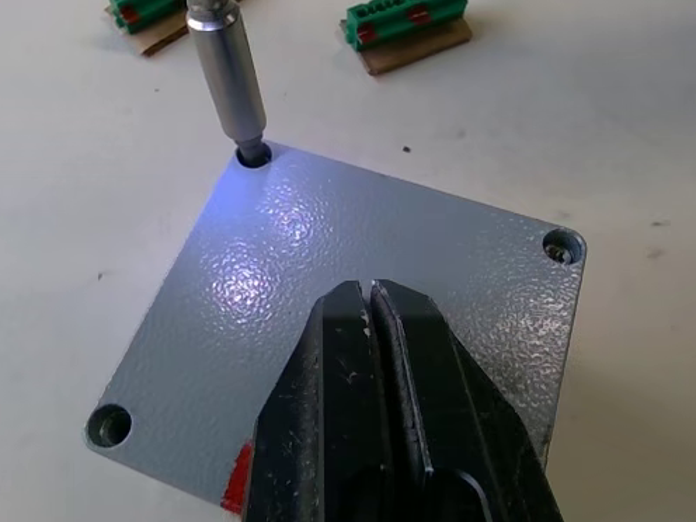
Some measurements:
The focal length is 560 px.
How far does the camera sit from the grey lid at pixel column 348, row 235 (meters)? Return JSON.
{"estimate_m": 0.116}
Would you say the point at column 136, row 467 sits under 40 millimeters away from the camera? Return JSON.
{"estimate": false}
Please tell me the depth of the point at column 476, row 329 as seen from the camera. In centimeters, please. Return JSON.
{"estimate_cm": 10.5}
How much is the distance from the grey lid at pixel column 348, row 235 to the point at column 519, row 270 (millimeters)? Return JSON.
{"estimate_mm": 35}
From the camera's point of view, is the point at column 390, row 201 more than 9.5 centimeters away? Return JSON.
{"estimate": true}
